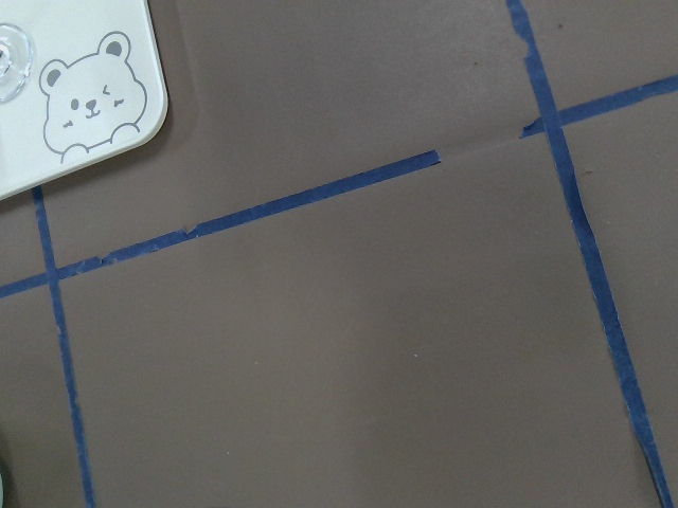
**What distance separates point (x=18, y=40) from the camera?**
42.3 cm

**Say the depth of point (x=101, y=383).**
38.8 cm

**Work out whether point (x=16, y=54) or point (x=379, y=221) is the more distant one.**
point (x=16, y=54)

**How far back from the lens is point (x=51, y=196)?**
40.9 cm

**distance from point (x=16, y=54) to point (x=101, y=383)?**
29.3 cm

